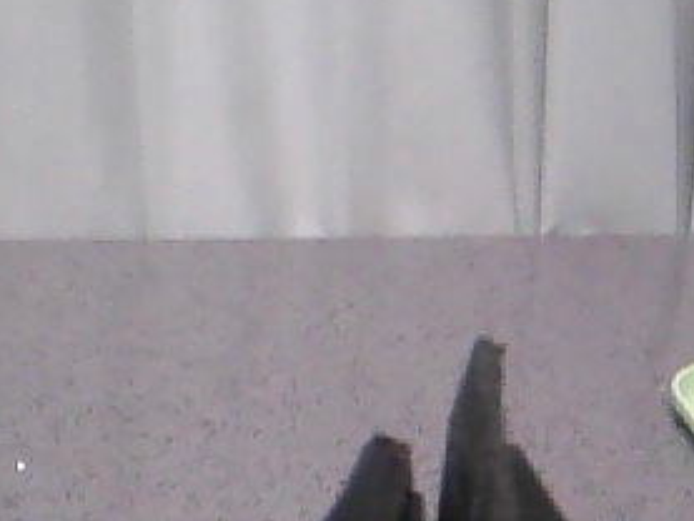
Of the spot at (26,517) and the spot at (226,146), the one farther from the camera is the spot at (226,146).
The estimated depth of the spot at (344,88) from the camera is 790 mm.
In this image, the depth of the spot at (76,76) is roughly 770 mm.
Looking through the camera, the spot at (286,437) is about 565 mm away.
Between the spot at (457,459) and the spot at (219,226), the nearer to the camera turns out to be the spot at (457,459).
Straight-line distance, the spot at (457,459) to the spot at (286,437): 447 mm.
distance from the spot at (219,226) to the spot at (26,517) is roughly 341 mm
